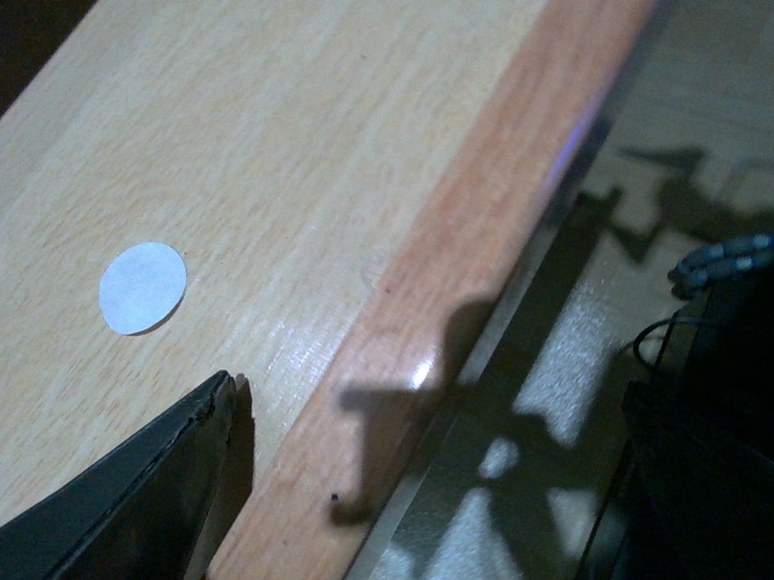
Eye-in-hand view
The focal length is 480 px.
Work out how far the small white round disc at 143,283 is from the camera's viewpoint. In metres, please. around 0.122 m
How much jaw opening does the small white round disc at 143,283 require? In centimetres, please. around 2.4 cm
